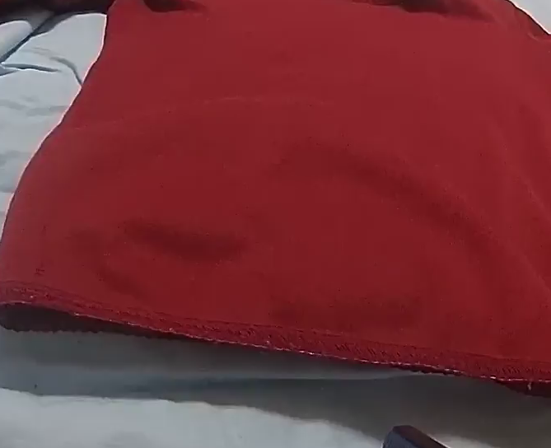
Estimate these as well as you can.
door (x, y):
Door not visible
camera depth of the spot at pixel x=475, y=408:
24.3 cm
